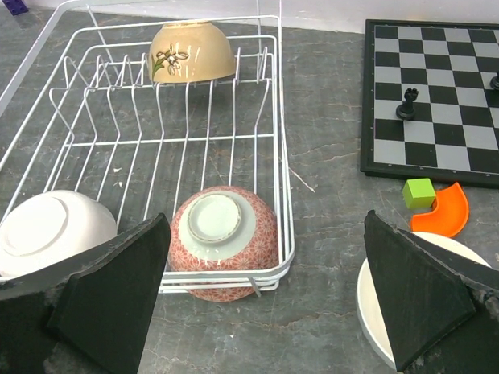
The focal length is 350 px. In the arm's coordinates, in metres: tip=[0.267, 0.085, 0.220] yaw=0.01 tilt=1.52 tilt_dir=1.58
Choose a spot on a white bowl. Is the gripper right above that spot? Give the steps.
White bowl: pixel (59, 224)
Going straight down, the gripper lands at: (283, 335)
Error right in the picture ~ -0.198 m
Error up in the picture ~ 0.080 m
Picture right, in the arm's axes = (cos(yaw), sin(yaw)) = (cos(0.01), sin(0.01)) = (1.000, 0.010)
Picture up, in the arm's axes = (-sin(yaw), cos(yaw)) = (-0.010, 1.000)
Move = error right * picture right + error up * picture up = -0.198 * (1.000, 0.010) + 0.080 * (-0.010, 1.000) = (-0.199, 0.078) m
Goal = tip + move = (0.267, 0.085) + (-0.199, 0.078) = (0.068, 0.163) m
Length of the move = sqrt((-0.199)**2 + 0.078**2) = 0.214 m
Lined up (within 0.02 m)? 0.214 >= 0.02, so no
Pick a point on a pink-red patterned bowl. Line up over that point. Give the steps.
Pink-red patterned bowl: pixel (224, 233)
Going straight down, the gripper lands at: (283, 335)
Error right in the picture ~ -0.045 m
Error up in the picture ~ 0.065 m
Picture right, in the arm's axes = (cos(yaw), sin(yaw)) = (cos(0.01), sin(0.01)) = (1.000, 0.010)
Picture up, in the arm's axes = (-sin(yaw), cos(yaw)) = (-0.010, 1.000)
Move = error right * picture right + error up * picture up = -0.045 * (1.000, 0.010) + 0.065 * (-0.010, 1.000) = (-0.046, 0.065) m
Goal = tip + move = (0.267, 0.085) + (-0.046, 0.065) = (0.221, 0.150) m
Length of the move = sqrt((-0.046)**2 + 0.065**2) = 0.080 m
Lined up to begin with (within 0.02 m)? 0.080 >= 0.02, so no
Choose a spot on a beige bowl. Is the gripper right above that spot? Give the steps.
Beige bowl: pixel (191, 54)
Going straight down, the gripper lands at: (283, 335)
Error right in the picture ~ -0.096 m
Error up in the picture ~ 0.290 m
Picture right, in the arm's axes = (cos(yaw), sin(yaw)) = (cos(0.01), sin(0.01)) = (1.000, 0.010)
Picture up, in the arm's axes = (-sin(yaw), cos(yaw)) = (-0.010, 1.000)
Move = error right * picture right + error up * picture up = -0.096 * (1.000, 0.010) + 0.290 * (-0.010, 1.000) = (-0.099, 0.289) m
Goal = tip + move = (0.267, 0.085) + (-0.099, 0.289) = (0.168, 0.374) m
Length of the move = sqrt((-0.099)**2 + 0.289**2) = 0.305 m
Lined up (within 0.02 m)? 0.305 >= 0.02, so no
